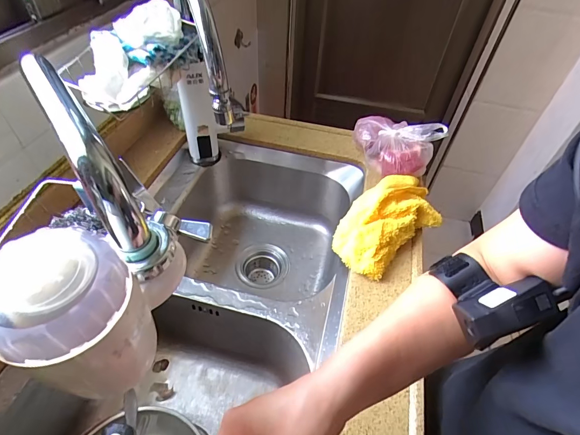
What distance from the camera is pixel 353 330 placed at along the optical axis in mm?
434

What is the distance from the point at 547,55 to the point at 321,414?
4.625 feet

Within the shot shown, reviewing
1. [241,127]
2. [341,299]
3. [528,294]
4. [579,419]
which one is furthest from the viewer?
[241,127]

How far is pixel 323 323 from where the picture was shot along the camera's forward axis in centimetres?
48.1

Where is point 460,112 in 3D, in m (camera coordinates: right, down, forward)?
(0.659, -0.408, 1.336)

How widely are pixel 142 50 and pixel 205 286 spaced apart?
318mm

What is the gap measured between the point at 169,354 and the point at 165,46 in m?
0.48

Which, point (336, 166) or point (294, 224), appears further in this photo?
point (294, 224)

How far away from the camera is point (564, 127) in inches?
42.50

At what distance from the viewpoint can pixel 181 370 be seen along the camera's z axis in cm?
57.9

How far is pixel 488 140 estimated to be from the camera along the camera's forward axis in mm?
1386

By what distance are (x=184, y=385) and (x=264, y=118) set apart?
1.717ft

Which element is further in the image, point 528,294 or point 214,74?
point 214,74

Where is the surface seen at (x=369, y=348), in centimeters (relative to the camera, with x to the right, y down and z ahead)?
(6.0, 9.8, 25.9)

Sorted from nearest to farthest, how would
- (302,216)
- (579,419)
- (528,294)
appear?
(579,419)
(528,294)
(302,216)

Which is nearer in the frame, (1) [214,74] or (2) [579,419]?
(2) [579,419]

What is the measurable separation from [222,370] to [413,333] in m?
0.40

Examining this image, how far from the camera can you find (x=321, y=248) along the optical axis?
2.401 feet

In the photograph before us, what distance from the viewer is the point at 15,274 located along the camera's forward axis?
148mm

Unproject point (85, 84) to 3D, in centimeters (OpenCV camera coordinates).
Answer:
(-24.2, -15.8, 40.9)

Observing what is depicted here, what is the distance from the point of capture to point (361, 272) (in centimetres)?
47.7

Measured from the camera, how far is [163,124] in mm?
679

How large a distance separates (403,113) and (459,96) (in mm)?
226
